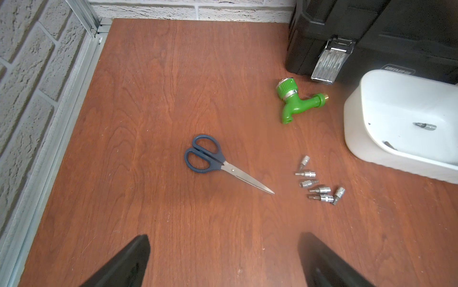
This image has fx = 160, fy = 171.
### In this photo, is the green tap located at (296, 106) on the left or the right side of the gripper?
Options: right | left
right

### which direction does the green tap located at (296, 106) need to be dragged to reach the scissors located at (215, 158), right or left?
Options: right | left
left

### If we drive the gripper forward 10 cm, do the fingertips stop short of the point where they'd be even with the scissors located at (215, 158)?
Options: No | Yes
Yes

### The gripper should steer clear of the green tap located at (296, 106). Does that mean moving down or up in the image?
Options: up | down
down

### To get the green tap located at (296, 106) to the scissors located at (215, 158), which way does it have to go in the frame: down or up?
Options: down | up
down

